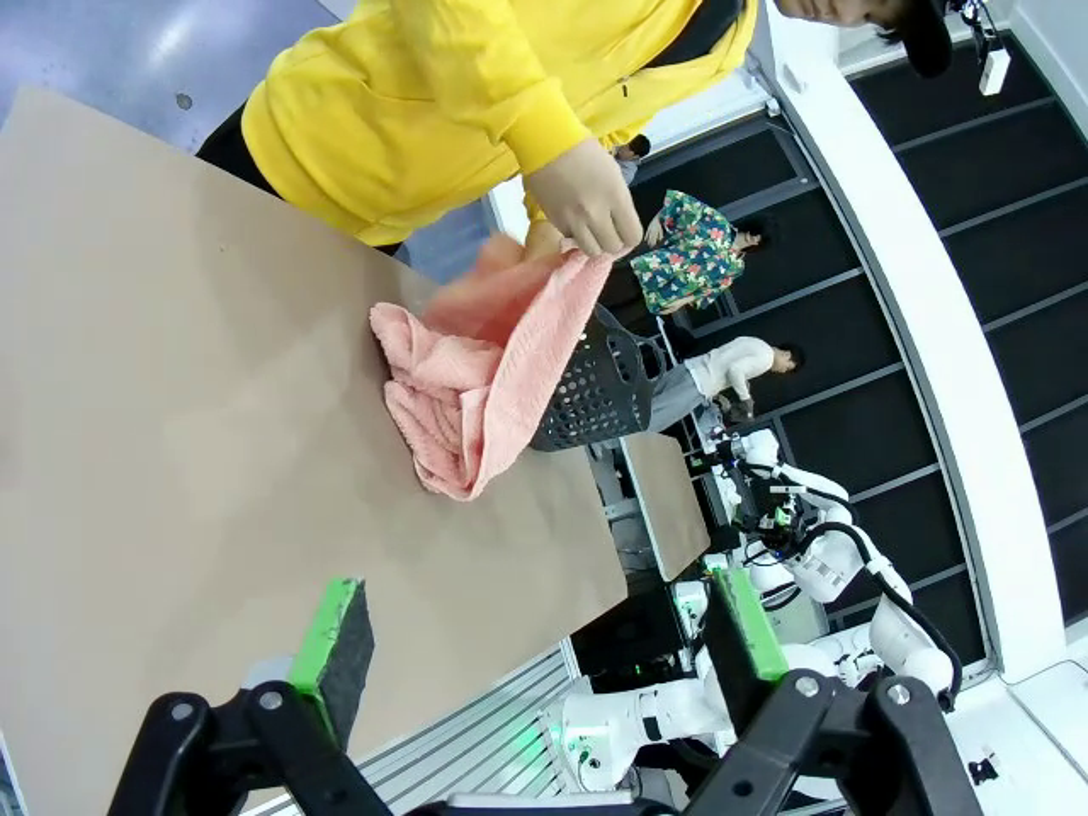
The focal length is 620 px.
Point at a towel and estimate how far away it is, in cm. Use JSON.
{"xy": [478, 364], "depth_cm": 70.2}
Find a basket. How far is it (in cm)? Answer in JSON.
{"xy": [602, 395], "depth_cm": 96.5}
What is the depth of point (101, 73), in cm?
130.7
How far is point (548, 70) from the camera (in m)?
0.656
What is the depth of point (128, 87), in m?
1.412
